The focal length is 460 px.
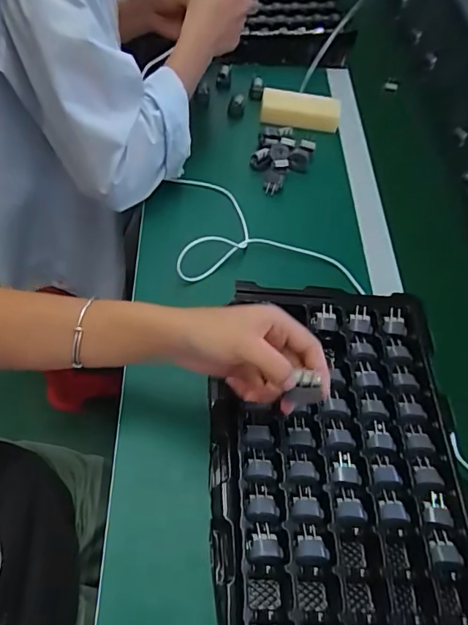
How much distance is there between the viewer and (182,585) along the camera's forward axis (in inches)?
13.97

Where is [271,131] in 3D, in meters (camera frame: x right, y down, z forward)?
(0.050, -0.255, 0.733)

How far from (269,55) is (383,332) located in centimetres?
59.2

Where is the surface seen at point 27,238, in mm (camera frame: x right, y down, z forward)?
(-341, -116, 747)

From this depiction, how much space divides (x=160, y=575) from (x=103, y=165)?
43.7 cm

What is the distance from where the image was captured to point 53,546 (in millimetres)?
425

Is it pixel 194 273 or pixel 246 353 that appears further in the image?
pixel 194 273

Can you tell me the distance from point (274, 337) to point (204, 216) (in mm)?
304

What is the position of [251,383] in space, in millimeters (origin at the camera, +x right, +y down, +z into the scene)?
(14, 62, 382)

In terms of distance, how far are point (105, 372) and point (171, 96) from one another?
700 millimetres

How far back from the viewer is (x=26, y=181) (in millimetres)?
681

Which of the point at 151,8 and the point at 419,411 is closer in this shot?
the point at 419,411

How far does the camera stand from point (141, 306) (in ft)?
1.233

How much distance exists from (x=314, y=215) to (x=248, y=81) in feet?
0.941

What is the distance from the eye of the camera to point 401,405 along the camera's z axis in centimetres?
44.6

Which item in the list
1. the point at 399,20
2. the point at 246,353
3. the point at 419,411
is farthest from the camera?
the point at 399,20

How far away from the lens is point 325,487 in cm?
37.4

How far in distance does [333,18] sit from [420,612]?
0.891 meters

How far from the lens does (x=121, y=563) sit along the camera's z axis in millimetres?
362

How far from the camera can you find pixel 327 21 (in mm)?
879

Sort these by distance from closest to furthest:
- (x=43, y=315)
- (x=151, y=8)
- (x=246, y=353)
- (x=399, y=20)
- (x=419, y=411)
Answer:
(x=246, y=353)
(x=43, y=315)
(x=419, y=411)
(x=151, y=8)
(x=399, y=20)

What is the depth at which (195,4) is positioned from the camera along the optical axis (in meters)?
0.610

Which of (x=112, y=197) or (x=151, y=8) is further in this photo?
(x=151, y=8)
